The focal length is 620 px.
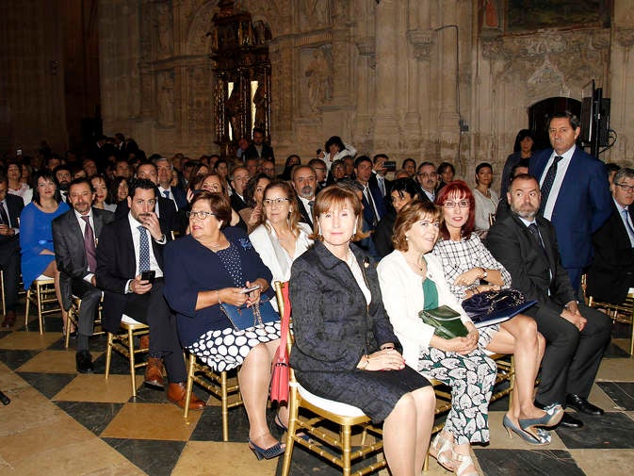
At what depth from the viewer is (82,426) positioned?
12.3ft

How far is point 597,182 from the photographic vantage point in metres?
4.57

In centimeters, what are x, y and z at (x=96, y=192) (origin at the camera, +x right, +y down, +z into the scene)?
(-218, -45, 602)

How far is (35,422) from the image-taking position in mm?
3796

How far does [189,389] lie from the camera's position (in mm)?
3846

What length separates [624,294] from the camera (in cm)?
520

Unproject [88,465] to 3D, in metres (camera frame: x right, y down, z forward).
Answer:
(-1.24, 1.23, 3.29)

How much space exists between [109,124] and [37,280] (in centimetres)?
1322

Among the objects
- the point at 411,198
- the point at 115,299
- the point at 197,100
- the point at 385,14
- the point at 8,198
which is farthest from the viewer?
the point at 197,100

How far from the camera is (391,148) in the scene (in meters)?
11.5

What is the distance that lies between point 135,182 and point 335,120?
28.6 feet

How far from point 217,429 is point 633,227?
4.18 metres

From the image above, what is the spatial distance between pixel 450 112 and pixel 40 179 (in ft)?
25.9

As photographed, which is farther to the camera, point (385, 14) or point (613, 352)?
point (385, 14)

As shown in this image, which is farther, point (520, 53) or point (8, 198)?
point (520, 53)

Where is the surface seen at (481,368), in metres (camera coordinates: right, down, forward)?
(0.86, 0.68, 3.24)

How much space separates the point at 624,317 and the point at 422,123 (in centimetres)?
649

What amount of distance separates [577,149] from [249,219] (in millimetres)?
2633

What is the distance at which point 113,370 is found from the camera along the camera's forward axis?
15.5 feet

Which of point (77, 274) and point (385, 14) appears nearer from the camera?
point (77, 274)

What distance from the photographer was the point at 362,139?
11877 mm

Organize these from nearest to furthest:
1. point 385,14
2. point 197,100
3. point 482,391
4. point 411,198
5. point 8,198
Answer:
point 482,391
point 411,198
point 8,198
point 385,14
point 197,100

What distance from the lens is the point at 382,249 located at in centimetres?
559
